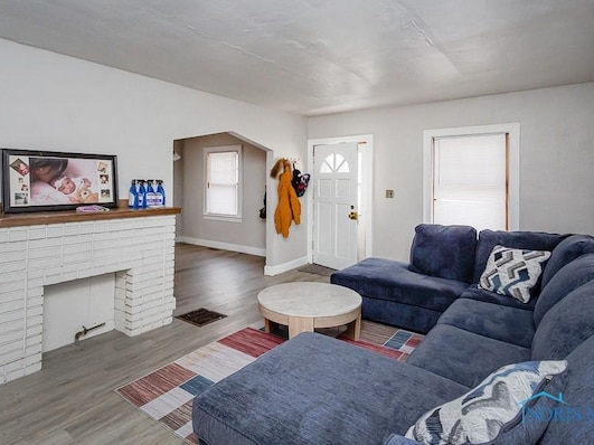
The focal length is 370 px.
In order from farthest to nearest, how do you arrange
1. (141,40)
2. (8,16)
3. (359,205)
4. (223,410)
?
(359,205)
(141,40)
(8,16)
(223,410)

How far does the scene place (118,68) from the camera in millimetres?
3301

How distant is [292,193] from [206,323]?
2.58 metres

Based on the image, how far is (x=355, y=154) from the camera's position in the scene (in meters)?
5.47

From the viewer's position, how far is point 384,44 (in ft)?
9.24

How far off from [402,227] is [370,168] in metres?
0.98

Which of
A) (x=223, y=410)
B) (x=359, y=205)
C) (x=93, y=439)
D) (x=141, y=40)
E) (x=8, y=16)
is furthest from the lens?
(x=359, y=205)

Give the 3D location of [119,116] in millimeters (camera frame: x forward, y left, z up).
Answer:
(3346, 1648, 978)

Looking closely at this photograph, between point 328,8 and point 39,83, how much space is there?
229 centimetres

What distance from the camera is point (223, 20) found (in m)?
2.37

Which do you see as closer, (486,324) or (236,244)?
(486,324)

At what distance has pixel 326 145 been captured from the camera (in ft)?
19.1

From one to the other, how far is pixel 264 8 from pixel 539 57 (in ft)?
8.02

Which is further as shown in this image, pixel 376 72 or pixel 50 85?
pixel 376 72

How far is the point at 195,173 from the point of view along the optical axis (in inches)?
308

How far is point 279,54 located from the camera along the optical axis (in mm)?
2996

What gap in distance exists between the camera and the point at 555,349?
4.64ft

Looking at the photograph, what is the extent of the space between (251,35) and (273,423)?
243 centimetres

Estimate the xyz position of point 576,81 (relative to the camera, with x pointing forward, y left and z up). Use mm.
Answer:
(3943, -2890, 1466)

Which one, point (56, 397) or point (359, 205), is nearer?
point (56, 397)

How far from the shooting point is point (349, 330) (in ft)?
10.7

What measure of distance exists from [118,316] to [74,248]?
2.91ft

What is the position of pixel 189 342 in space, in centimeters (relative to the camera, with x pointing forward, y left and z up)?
(312, 92, -103)
